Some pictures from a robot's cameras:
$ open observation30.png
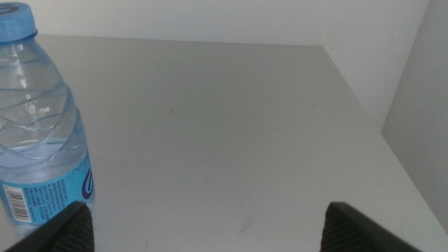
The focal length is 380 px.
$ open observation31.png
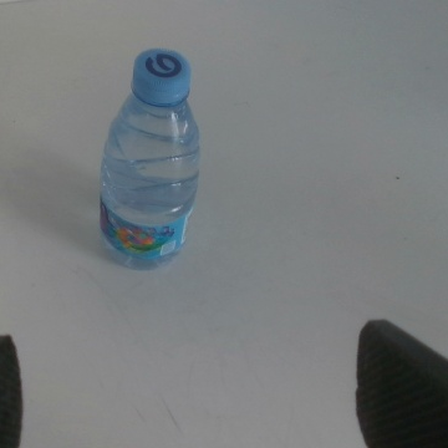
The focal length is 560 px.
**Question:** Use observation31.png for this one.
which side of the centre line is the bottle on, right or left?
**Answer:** Left

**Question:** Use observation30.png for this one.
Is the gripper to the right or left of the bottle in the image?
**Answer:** Right

